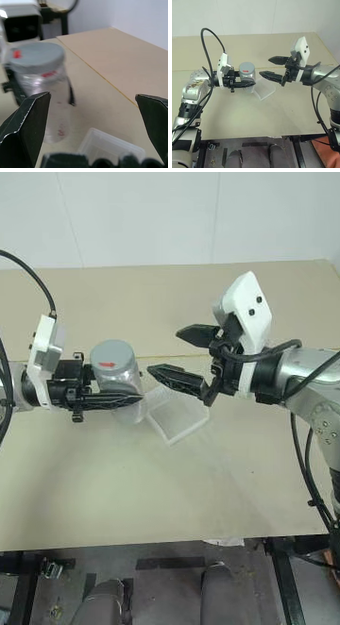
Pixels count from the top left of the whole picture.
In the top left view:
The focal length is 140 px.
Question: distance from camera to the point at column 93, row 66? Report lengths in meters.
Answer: Estimated at 0.512 meters.

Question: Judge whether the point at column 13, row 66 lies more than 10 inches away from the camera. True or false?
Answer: False.

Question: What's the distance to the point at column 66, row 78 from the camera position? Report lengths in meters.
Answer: Around 0.146 meters.

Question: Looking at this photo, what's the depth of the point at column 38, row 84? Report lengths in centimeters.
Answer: Looks like 12.8 centimeters.

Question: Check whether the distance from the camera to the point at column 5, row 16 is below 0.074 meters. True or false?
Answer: False.

